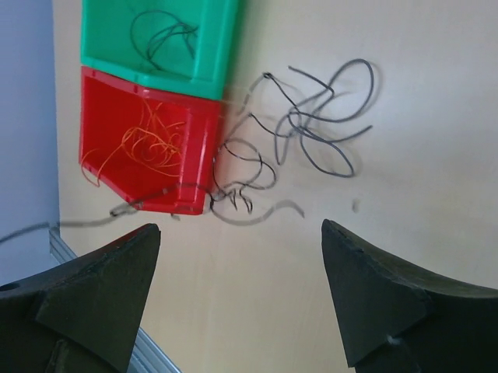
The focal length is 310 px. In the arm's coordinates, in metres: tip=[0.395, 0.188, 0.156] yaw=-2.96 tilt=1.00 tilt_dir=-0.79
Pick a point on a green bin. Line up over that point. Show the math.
Green bin: pixel (211, 47)
Where the gripper would land: (349, 199)
Error right in the picture ≈ -0.106 m
Error up in the picture ≈ 0.128 m
Picture right, in the arm's axes = (cos(yaw), sin(yaw)) = (cos(-2.96), sin(-2.96)) = (-0.984, -0.181)
Picture up, in the arm's axes = (-sin(yaw), cos(yaw)) = (0.181, -0.984)
Move = error right × picture right + error up × picture up = -0.106 × (-0.984, -0.181) + 0.128 × (0.181, -0.984) = (0.127, -0.107) m
Target = tip + move = (0.395, 0.188) + (0.127, -0.107) = (0.522, 0.081) m
Distance to move = √(0.127² + (-0.107)²) = 0.166 m
Lined up already (within 0.02 m)? 0.166 ≥ 0.02, so no
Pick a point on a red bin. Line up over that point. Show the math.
Red bin: pixel (186, 167)
Where the gripper would land: (349, 199)
Error right in the picture ≈ -0.148 m
Error up in the picture ≈ 0.024 m
Picture right, in the arm's axes = (cos(yaw), sin(yaw)) = (cos(-2.96), sin(-2.96)) = (-0.984, -0.181)
Picture up, in the arm's axes = (-sin(yaw), cos(yaw)) = (0.181, -0.984)
Move = error right × picture right + error up × picture up = -0.148 × (-0.984, -0.181) + 0.024 × (0.181, -0.984) = (0.150, 0.003) m
Target = tip + move = (0.395, 0.188) + (0.150, 0.003) = (0.545, 0.191) m
Distance to move = √(0.150² + 0.003²) = 0.150 m
Lined up already (within 0.02 m)? 0.150 ≥ 0.02, so no
